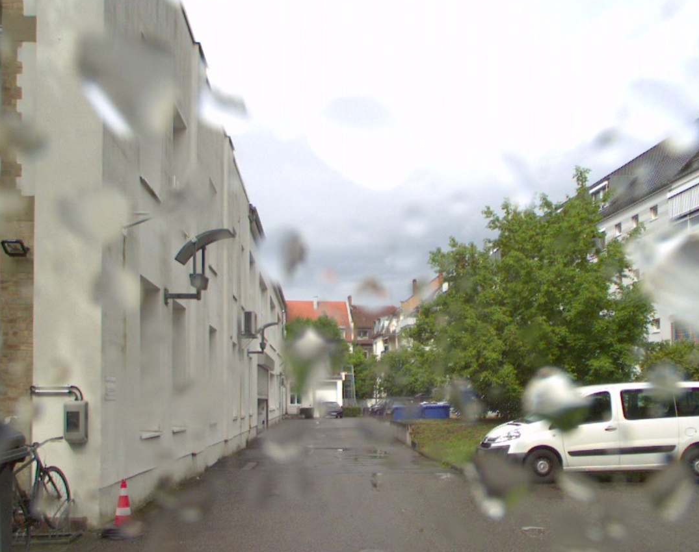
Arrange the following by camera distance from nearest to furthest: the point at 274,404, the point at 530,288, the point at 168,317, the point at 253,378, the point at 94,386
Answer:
1. the point at 94,386
2. the point at 168,317
3. the point at 530,288
4. the point at 253,378
5. the point at 274,404

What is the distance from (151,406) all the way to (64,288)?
10.2ft

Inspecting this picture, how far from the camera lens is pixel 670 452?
38.3 ft

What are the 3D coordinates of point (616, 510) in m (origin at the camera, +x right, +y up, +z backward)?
(3.49, -3.05, -8.00)

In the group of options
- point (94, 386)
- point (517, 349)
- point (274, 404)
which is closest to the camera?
point (94, 386)

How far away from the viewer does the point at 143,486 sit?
28.1 feet

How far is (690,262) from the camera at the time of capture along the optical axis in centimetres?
3274

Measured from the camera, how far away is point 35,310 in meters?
7.24

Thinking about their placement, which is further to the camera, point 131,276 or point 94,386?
point 131,276

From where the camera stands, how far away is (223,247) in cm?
1699

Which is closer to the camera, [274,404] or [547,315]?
[547,315]

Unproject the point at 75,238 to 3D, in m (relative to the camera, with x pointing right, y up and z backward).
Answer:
(-3.20, 0.40, -7.40)

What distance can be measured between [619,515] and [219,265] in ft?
37.4

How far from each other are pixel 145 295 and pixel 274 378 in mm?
29905

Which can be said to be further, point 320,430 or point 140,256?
point 320,430

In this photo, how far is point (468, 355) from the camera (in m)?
19.5

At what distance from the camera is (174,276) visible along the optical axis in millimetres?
11063

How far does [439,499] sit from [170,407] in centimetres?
471

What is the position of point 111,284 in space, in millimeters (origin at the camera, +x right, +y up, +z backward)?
(-2913, -124, -7673)

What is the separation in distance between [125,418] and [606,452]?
8743mm

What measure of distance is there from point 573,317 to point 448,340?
17.3ft

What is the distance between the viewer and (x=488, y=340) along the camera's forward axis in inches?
796

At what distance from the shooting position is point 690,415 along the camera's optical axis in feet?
38.9
